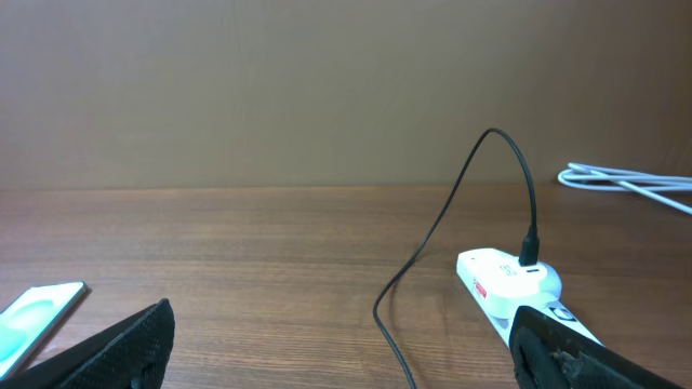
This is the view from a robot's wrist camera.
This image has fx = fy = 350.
[request] Which side edge of the frame is the white adapter closest to: right or left?
[reply] Right.
[request] Would the phone be on the right or left hand side of a person facing the camera head-on?
[reply] Right.
[request] If a person has spotted the white adapter, is looking leftward in the picture the right advice for finding the phone?
[reply] Yes.
